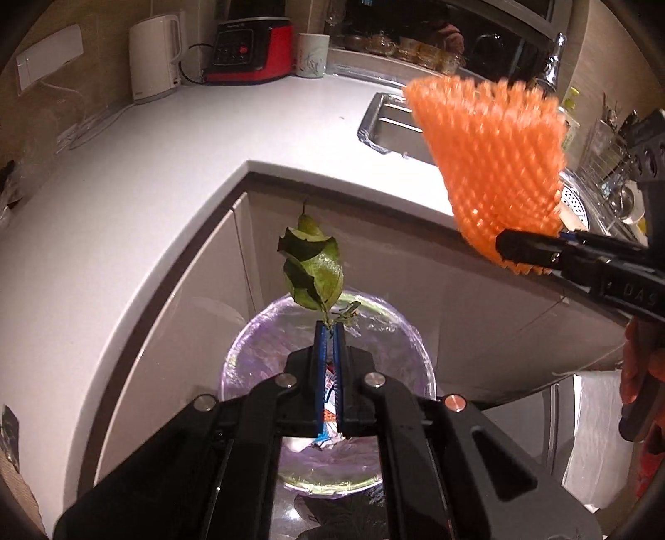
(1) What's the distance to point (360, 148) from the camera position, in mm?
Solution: about 307 millimeters
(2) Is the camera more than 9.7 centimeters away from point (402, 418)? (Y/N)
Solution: N
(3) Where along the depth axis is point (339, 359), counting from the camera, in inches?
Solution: about 3.7 inches
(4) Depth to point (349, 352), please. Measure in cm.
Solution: about 9.8 centimeters
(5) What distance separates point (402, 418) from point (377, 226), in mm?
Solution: about 264 millimeters
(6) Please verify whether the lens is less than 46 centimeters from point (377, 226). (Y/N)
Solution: Y
